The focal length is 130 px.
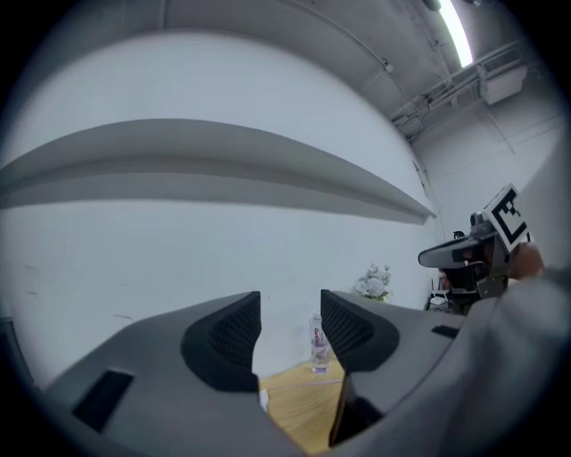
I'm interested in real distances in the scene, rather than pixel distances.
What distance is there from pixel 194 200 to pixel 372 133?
1104 mm

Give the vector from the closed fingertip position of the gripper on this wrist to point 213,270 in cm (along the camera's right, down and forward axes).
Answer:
(-21.7, 7.2, 23.6)

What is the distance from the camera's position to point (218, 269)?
0.353m

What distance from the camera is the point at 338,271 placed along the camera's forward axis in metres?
0.538

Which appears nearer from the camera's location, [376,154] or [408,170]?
[376,154]

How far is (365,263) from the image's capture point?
630mm

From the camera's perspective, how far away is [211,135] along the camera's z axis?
0.301 m

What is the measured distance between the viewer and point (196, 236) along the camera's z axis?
0.346 m

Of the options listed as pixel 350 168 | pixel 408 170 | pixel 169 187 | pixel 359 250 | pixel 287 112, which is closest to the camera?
pixel 169 187

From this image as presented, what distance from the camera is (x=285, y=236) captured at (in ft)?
1.541

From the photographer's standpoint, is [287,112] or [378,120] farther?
[378,120]

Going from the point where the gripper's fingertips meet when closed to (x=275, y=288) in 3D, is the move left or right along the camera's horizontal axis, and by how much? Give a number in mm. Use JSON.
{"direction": "left", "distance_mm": 46}

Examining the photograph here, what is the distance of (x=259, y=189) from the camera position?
46.3 centimetres

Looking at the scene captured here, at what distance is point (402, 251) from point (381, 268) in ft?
1.397

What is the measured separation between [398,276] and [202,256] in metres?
1.170

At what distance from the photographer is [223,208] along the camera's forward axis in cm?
39.7

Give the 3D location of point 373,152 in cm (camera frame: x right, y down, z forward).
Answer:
(48.1, -41.9, 62.0)

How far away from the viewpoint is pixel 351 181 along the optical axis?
0.623 meters

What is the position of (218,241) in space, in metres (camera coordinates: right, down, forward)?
(-0.203, 0.043, 0.370)

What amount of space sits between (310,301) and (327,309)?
0.430m

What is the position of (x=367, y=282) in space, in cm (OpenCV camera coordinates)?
(27.7, 19.3, 40.8)

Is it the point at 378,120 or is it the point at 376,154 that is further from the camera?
the point at 378,120

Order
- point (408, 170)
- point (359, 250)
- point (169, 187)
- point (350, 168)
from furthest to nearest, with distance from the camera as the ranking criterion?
point (408, 170), point (359, 250), point (350, 168), point (169, 187)

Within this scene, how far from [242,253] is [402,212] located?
56.15 inches

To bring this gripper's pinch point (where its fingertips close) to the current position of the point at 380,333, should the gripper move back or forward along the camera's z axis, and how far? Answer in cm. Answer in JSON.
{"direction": "back", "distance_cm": 6.9}

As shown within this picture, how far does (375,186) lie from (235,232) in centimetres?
76.2

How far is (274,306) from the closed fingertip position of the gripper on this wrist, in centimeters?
35.3
